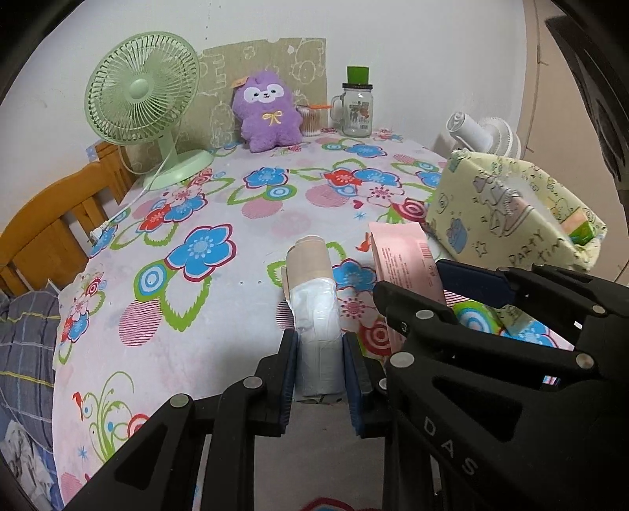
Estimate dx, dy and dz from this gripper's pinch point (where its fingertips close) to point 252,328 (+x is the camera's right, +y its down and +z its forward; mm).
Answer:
(-50, 8, 52)

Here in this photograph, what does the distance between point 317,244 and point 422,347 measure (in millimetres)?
93

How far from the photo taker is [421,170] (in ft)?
1.25

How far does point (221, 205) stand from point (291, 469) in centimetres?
32.1

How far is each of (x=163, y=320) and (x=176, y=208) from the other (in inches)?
8.49

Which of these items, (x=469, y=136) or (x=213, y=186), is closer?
(x=213, y=186)

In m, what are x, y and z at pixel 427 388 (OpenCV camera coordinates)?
(0.027, 0.028, 0.050)

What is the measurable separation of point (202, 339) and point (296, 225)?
15.9cm

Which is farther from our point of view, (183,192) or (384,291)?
(183,192)

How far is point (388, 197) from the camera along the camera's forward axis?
0.31 m

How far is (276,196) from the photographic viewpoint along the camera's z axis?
1.050ft

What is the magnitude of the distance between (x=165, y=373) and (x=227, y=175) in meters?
0.36

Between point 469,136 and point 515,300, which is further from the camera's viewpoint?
point 469,136

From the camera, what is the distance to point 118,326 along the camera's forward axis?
179 millimetres

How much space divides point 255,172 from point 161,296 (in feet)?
0.90

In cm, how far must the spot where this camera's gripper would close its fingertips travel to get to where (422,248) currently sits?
8.6

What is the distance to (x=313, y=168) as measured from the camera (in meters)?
0.38

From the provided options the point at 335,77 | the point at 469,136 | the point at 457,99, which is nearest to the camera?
the point at 335,77

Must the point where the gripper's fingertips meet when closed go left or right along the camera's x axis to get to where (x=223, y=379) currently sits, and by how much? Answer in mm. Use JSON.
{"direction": "left", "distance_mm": 67}

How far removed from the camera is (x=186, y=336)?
17.6cm

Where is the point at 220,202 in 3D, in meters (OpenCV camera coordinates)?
(-0.141, -0.106, 0.323)

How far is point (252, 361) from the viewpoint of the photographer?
0.16m

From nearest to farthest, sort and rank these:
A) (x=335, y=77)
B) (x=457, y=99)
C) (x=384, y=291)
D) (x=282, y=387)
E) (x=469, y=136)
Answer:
(x=282, y=387) < (x=384, y=291) < (x=335, y=77) < (x=469, y=136) < (x=457, y=99)

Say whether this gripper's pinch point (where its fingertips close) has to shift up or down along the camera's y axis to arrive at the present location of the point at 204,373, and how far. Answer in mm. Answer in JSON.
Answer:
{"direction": "down", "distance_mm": 38}

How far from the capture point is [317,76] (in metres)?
0.49

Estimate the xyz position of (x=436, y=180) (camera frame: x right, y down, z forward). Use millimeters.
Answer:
(204, -161, 354)

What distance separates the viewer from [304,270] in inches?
5.37
